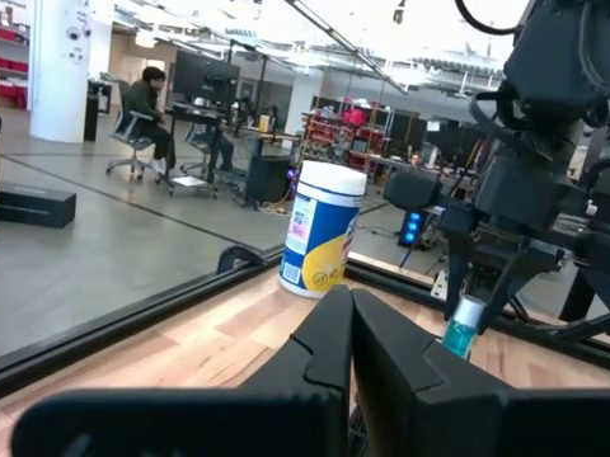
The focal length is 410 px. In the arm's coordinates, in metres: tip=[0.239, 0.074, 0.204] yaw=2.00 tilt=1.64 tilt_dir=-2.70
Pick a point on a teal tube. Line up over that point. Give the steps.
Teal tube: pixel (461, 333)
Spot straight below the gripper: below the image
Error right in the image: about 0.123 m
Error up in the image: about 0.180 m
Image right, in the arm's axes = (cos(yaw), sin(yaw)) = (cos(2.00), sin(2.00)) = (-0.416, 0.909)
Image up, in the arm's axes = (-sin(yaw), cos(yaw)) = (-0.909, -0.416)
Move = error right * image right + error up * image up = 0.123 * (-0.416, 0.909) + 0.180 * (-0.909, -0.416) = (-0.215, 0.037) m
Target = tip + move = (0.239, 0.074) + (-0.215, 0.037) = (0.024, 0.111) m
Length of the move = sqrt((-0.215)^2 + 0.037^2) = 0.218 m
Lined up to begin with (within 0.02 m)? 0.218 >= 0.02, so no
